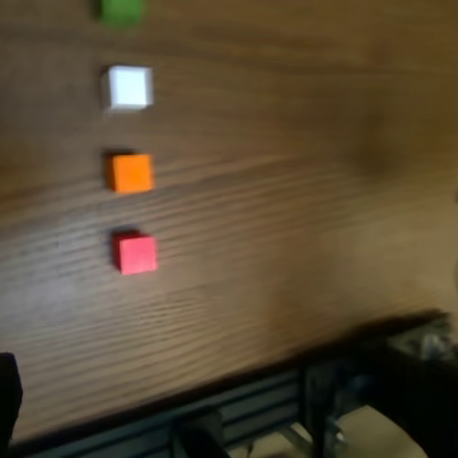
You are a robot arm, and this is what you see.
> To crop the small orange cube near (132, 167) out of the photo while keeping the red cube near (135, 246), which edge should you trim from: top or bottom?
top
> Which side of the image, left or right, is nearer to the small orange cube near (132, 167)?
left
